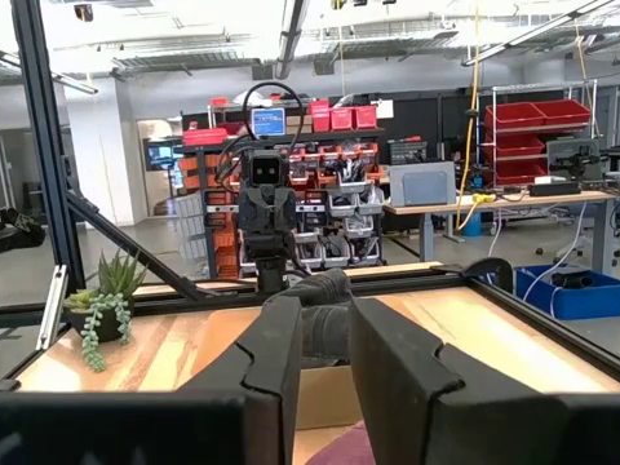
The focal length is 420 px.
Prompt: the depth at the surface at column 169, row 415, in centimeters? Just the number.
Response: 3.5

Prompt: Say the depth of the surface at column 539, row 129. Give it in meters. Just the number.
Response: 4.711

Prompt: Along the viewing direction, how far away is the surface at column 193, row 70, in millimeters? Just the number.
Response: 4991

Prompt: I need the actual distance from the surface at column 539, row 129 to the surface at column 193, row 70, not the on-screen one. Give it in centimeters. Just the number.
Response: 400.4

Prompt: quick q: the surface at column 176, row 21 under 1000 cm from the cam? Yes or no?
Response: Yes

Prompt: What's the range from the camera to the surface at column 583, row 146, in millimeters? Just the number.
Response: 3210

